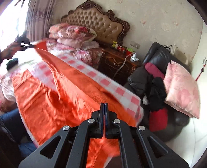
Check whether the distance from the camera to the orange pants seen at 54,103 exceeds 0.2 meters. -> Yes.
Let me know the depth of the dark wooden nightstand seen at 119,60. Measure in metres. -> 1.084 meters.
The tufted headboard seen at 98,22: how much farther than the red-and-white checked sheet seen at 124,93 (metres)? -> 0.727 meters.
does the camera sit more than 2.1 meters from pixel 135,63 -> No.
